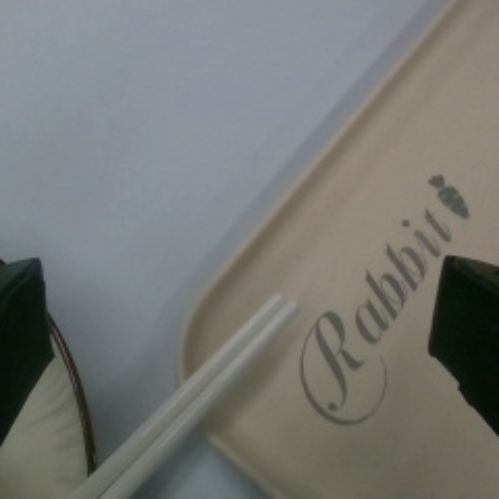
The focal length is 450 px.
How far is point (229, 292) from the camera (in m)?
0.163
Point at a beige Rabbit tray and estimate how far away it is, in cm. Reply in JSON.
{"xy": [479, 169], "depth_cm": 17.8}
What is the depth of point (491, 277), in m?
0.080
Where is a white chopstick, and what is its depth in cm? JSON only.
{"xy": [119, 475], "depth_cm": 14.8}
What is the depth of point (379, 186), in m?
0.177
